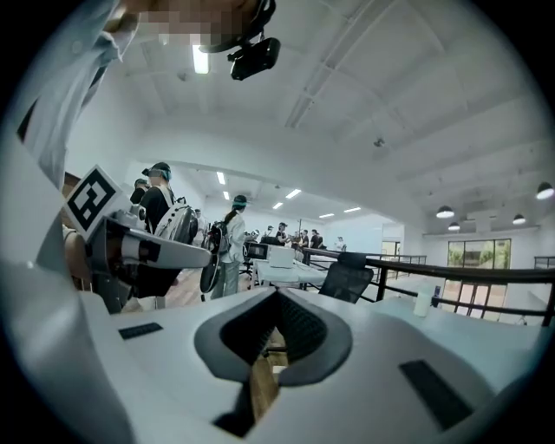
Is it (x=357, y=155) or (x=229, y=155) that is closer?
(x=229, y=155)

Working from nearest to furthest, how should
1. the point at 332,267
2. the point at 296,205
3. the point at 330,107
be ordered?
the point at 332,267
the point at 330,107
the point at 296,205

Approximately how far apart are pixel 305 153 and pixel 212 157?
1760mm

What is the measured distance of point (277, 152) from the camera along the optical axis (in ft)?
7.41

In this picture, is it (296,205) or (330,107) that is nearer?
(330,107)

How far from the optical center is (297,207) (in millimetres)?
5172

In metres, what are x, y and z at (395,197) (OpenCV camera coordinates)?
(3.676, -0.777, 3.295)

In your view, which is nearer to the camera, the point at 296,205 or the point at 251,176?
the point at 251,176

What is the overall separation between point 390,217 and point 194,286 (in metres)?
5.19

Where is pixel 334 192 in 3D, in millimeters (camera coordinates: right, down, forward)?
(1154, -610, 2605)

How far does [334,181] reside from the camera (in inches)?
102.88

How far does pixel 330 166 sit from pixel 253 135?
169.9 centimetres

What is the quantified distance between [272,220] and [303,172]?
312.9cm

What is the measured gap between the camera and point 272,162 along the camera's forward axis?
7.304 ft

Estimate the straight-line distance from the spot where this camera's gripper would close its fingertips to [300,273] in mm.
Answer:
1413

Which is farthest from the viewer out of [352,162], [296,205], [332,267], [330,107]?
[296,205]

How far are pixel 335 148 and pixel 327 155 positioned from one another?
347mm

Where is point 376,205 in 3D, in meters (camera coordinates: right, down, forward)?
(2.571, -0.421, 2.984)

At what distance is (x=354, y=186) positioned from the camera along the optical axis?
277.5 centimetres

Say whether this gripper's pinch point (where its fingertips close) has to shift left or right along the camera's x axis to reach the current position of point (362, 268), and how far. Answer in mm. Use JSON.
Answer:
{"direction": "right", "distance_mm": 763}

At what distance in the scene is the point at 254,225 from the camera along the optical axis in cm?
505.8

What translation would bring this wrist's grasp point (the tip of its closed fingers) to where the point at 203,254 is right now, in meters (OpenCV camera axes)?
(-0.088, -0.012, 0.040)

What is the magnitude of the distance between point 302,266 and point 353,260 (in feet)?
2.63

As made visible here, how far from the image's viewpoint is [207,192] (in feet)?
15.58

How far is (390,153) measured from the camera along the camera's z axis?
2554 millimetres

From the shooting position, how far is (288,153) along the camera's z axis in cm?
231.8

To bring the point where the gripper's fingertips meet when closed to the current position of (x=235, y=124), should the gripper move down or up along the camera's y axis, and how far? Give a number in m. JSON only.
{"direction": "up", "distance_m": 1.888}
